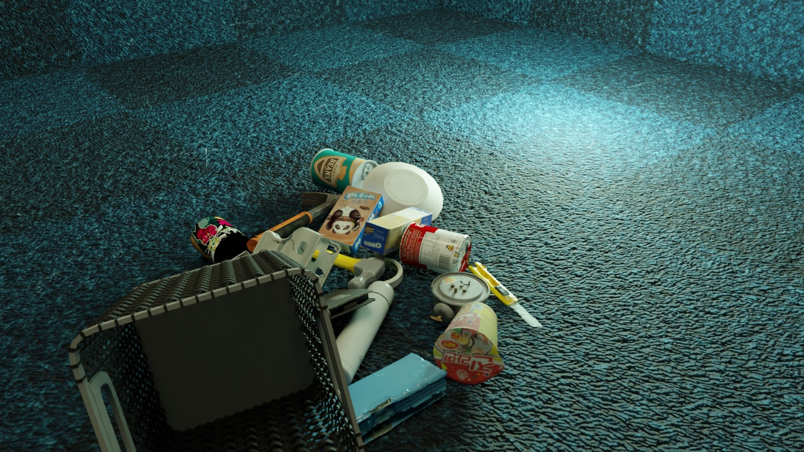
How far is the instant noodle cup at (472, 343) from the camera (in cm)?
91.2
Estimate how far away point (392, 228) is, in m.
1.136
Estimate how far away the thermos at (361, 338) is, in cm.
95.4
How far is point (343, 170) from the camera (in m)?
1.335
